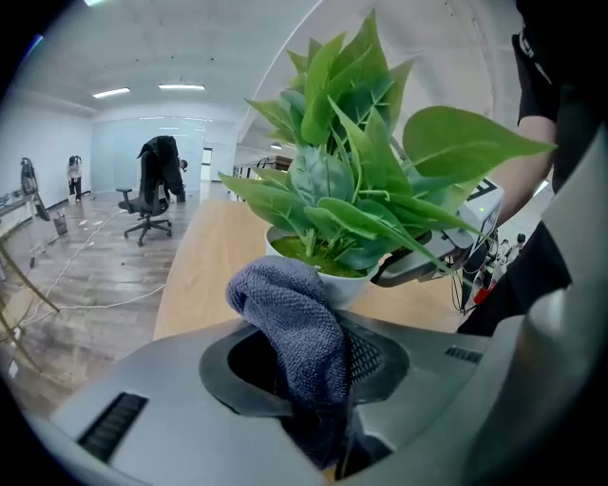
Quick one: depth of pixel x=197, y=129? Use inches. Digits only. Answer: 129.7
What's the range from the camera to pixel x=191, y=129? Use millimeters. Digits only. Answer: 3171
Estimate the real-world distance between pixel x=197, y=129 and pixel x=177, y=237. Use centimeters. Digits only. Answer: 442.4
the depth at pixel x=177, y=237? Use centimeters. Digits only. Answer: 151.9
